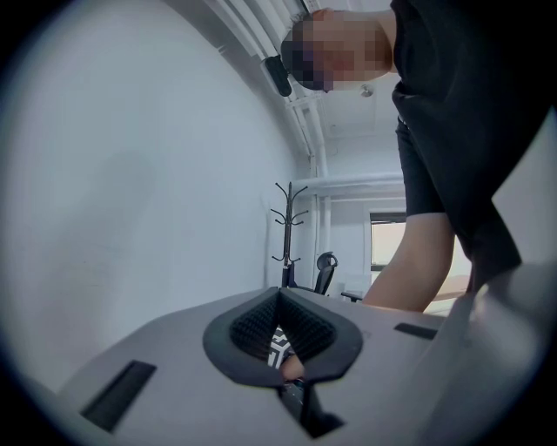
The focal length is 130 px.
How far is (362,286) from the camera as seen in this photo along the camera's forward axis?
5.396 feet

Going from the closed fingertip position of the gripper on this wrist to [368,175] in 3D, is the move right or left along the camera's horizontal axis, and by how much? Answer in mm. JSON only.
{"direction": "right", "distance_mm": 1137}

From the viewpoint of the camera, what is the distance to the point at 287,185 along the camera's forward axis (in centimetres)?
170.7

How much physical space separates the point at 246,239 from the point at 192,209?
481 millimetres

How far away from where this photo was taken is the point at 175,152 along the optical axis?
49.7cm

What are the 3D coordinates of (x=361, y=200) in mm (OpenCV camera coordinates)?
(1291, -354, 1843)

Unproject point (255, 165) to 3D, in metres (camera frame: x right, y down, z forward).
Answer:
(-0.208, -0.517, 1.096)

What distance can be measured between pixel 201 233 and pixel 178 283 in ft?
0.915

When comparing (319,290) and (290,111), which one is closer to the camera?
(319,290)

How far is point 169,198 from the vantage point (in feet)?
1.613

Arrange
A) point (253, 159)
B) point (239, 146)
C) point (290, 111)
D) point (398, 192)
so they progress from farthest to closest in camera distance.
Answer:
1. point (398, 192)
2. point (290, 111)
3. point (253, 159)
4. point (239, 146)

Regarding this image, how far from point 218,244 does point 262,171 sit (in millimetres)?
790

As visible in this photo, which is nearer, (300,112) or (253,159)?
(253,159)

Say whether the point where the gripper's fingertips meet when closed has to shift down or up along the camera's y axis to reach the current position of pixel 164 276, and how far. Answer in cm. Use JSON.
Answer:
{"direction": "down", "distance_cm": 18.2}

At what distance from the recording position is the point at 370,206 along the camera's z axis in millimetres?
1789

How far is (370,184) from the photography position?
146.7cm

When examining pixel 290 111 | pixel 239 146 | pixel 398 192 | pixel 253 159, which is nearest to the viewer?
pixel 239 146

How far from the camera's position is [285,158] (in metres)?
1.687

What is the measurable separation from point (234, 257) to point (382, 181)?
188.4 centimetres

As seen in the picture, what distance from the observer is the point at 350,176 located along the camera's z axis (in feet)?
4.954

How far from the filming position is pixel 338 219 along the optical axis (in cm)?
191.7

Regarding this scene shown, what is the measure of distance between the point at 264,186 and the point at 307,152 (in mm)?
1201

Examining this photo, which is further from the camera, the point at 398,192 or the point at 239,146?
the point at 398,192

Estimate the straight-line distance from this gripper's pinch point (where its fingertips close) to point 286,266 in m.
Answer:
1.077

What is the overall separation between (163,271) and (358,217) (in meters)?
2.221

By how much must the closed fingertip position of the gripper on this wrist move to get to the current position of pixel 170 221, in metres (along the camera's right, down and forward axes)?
(-0.503, -0.061, 0.387)

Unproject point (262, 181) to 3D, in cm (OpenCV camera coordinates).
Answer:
(-15.6, -39.3, 119.5)
